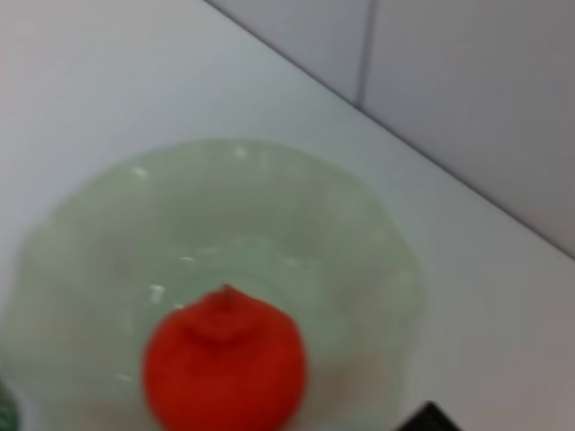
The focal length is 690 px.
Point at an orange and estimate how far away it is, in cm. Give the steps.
Position in the image: (226, 368)
Edge pixels: (149, 409), (300, 334)
Apparent size = √((300 − 149)² + (409 − 334)²) = 169 px
Actual size ≈ 8.4 cm
Depth = focal length × actual size ÷ apparent size = 690 × 8.4 ÷ 169 = 34.3 cm
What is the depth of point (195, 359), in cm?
33.3
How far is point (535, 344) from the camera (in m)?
0.399
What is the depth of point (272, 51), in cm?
55.9
